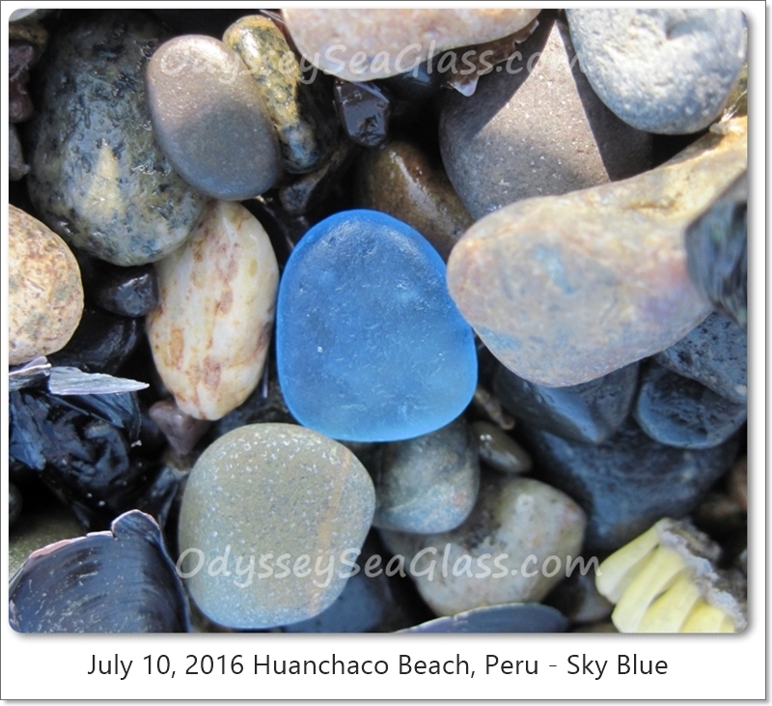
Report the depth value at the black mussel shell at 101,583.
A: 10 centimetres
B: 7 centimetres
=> A
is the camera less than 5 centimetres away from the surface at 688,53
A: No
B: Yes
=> A
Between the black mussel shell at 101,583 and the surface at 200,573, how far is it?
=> 1 centimetre
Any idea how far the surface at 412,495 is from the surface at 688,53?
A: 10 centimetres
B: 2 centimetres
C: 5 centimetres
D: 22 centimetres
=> C
